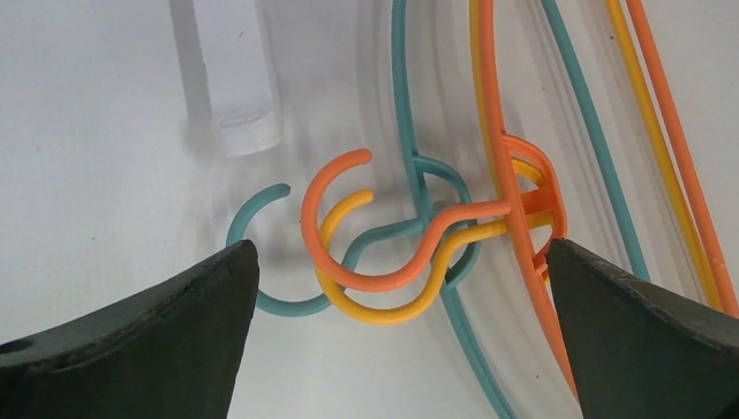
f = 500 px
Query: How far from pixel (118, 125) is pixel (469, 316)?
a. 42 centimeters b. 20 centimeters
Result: b
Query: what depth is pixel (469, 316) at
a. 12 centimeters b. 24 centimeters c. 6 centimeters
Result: b
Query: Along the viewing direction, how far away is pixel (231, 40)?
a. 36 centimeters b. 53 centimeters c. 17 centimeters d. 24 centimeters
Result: d
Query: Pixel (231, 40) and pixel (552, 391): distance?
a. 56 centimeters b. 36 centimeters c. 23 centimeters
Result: c
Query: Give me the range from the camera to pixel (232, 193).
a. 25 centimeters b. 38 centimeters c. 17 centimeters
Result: a
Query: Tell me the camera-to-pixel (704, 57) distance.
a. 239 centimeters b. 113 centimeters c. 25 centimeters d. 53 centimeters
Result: c
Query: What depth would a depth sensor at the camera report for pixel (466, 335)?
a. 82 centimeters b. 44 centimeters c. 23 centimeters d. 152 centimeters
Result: c
